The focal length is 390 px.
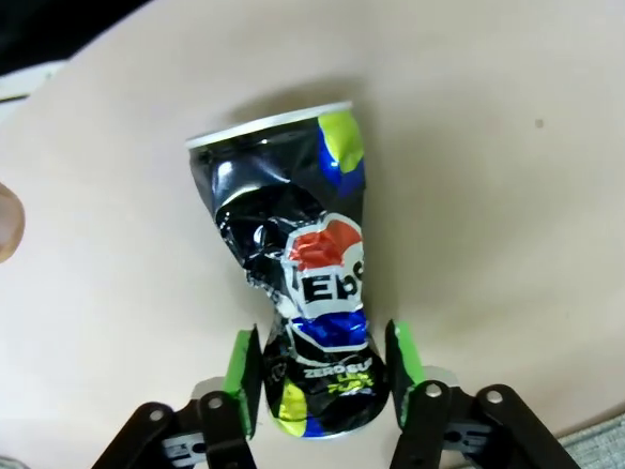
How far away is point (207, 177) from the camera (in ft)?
0.330

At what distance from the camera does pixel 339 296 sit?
0.113m

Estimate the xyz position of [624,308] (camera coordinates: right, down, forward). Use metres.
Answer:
(0.148, 0.034, 0.142)

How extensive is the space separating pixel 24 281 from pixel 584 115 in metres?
0.290

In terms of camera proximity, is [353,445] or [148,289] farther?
[353,445]

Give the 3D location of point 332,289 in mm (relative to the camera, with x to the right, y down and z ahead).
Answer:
(6, 16, 112)

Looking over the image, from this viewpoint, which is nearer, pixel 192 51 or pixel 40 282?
pixel 192 51

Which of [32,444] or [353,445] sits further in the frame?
[32,444]

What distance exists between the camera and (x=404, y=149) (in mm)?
134

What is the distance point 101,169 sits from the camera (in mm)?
154

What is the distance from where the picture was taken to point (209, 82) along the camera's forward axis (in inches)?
5.29

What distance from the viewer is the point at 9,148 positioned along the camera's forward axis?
0.157m

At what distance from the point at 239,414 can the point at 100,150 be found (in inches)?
4.84

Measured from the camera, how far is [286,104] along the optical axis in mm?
134

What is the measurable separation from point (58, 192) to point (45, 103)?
4.4cm

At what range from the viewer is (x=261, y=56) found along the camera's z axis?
0.128m

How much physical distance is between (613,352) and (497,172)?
119mm
